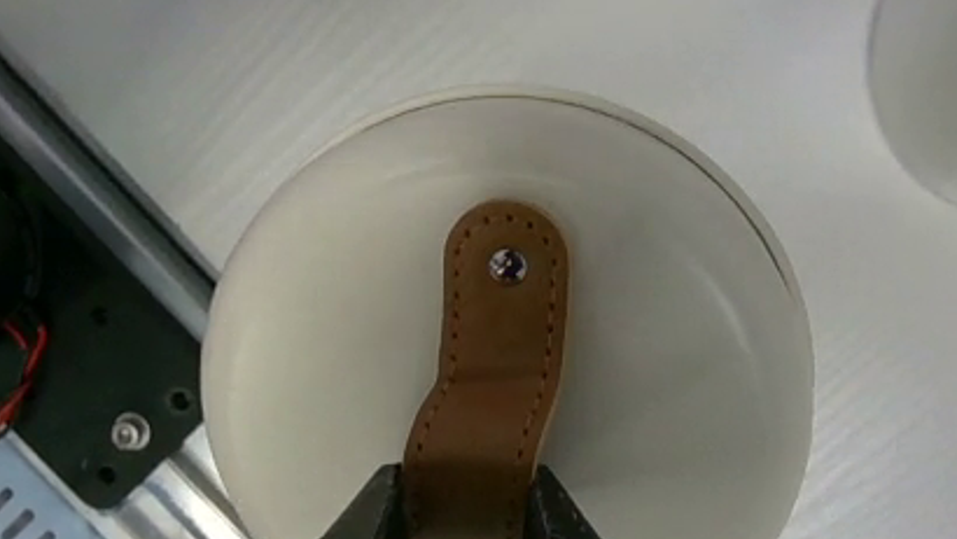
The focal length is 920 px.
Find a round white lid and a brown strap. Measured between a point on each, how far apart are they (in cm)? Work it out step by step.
Round white lid: at (680, 432), depth ≈ 15.0 cm
Brown strap: at (489, 409), depth ≈ 14.0 cm
Difference in the image plane ≈ 3.2 cm
Depth difference = 15.0 − 14.0 = 1.0 cm
Total distance = √(difference in the image plane² + depth difference²) = √(3.2² + 1.0²) = 3.4 cm
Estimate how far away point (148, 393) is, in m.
0.32
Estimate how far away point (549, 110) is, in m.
0.14
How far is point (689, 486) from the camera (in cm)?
15.3
